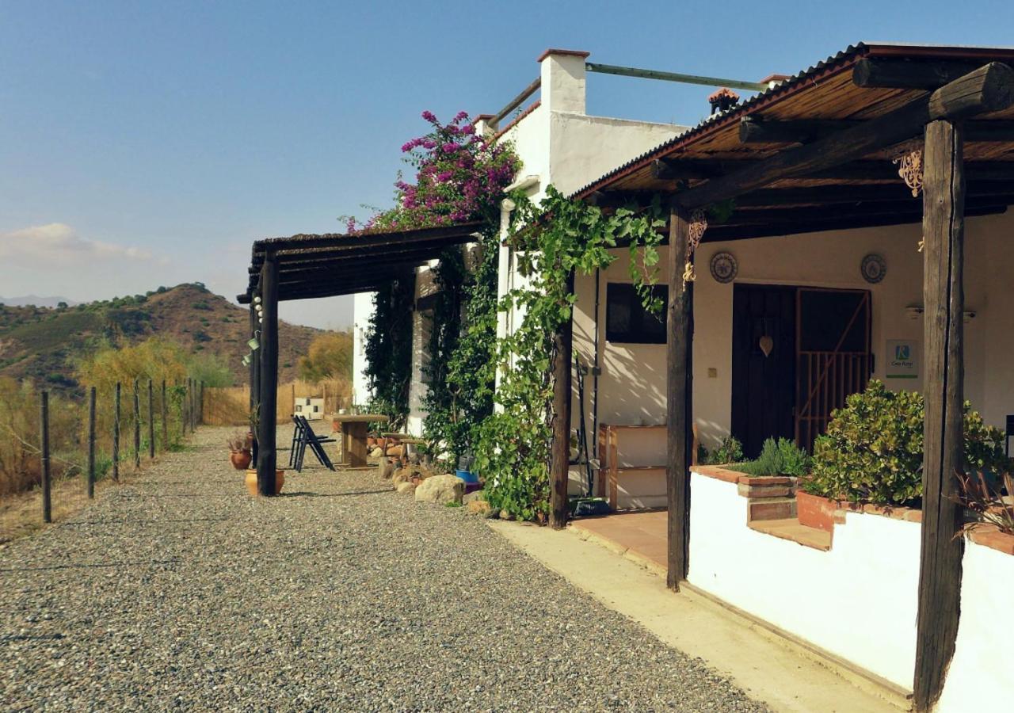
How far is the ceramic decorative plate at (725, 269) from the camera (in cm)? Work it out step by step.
Endpoints: (723, 251), (723, 283)
Physical size ~ 34.1 cm
Apparent size = 283 - 251 = 32 px
Focal length ~ 830 px
Distance from the camera = focal length * physical size / apparent size = 830 * 34.1 / 32 = 884.5 cm
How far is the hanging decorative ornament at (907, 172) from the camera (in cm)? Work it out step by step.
Endpoints: (909, 140), (913, 197)
Physical size ~ 26.4 cm
Apparent size = sqrt((913 - 909)**2 + (197 - 140)**2) = 57 px
Distance from the camera = focal length * physical size / apparent size = 830 * 26.4 / 57 = 384.4 cm
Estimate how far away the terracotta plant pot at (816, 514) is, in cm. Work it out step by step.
Endpoints: (796, 505), (835, 516)
Physical size ~ 23.6 cm
Apparent size = sqrt((835 - 796)**2 + (516 - 505)**2) = 41 px
Distance from the camera = focal length * physical size / apparent size = 830 * 23.6 / 41 = 477.8 cm
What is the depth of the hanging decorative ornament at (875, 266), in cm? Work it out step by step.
Endpoints: (873, 252), (873, 284)
Physical size ~ 35.3 cm
Apparent size = 284 - 252 = 32 px
Distance from the camera = focal length * physical size / apparent size = 830 * 35.3 / 32 = 915.6 cm
